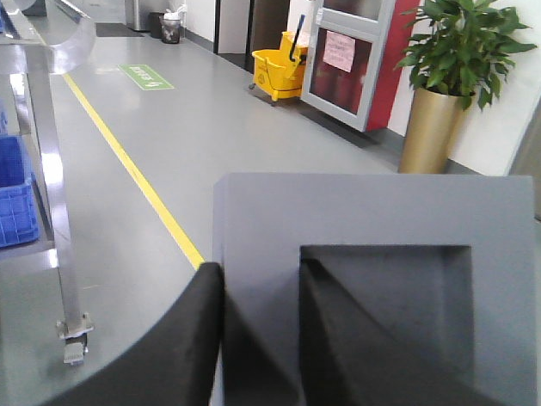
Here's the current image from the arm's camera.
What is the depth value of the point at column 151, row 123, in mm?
It's roughly 2851 millimeters from the lens.
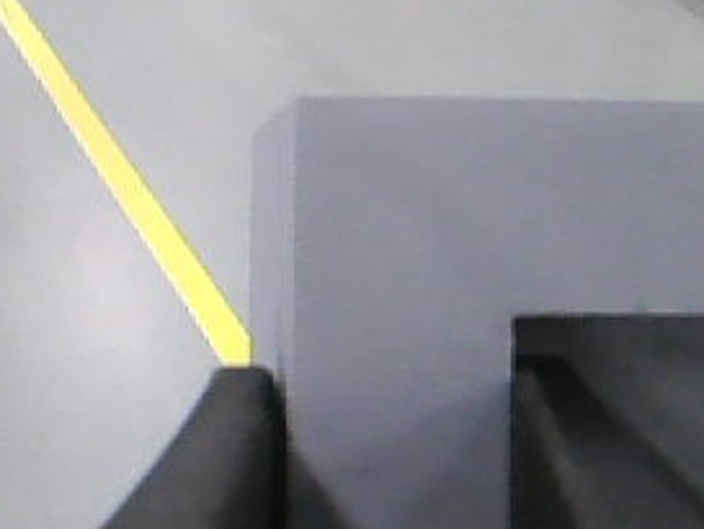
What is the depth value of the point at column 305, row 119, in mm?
It's roughly 111 millimeters from the lens.
